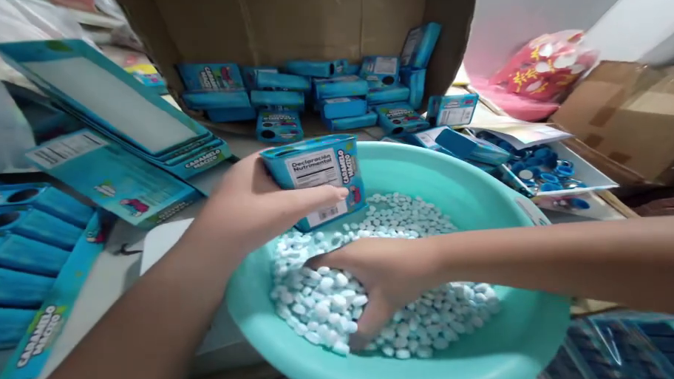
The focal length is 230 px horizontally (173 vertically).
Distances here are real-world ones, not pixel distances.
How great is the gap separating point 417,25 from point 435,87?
0.178 metres

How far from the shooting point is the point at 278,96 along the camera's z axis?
1.427 ft

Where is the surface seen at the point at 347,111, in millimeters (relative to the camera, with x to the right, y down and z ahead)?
(20, -196, 435)

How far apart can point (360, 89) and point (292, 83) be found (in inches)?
4.94

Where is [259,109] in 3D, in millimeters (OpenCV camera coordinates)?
(-151, -209, 453)

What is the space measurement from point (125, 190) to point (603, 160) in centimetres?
148.1

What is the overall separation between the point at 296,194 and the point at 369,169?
9.33 inches

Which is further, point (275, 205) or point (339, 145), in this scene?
point (339, 145)

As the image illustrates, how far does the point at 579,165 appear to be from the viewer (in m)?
0.416

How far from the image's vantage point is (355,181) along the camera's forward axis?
0.218m

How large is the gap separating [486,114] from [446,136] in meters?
0.314

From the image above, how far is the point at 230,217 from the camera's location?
0.148 meters

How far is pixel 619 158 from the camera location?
872mm

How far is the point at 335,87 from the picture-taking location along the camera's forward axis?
16.40 inches

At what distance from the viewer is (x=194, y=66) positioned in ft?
1.334

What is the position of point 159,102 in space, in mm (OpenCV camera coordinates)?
(-267, -173, 353)

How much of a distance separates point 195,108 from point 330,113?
0.744 feet

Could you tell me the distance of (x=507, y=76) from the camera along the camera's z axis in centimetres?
105.1

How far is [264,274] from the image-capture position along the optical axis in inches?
8.90
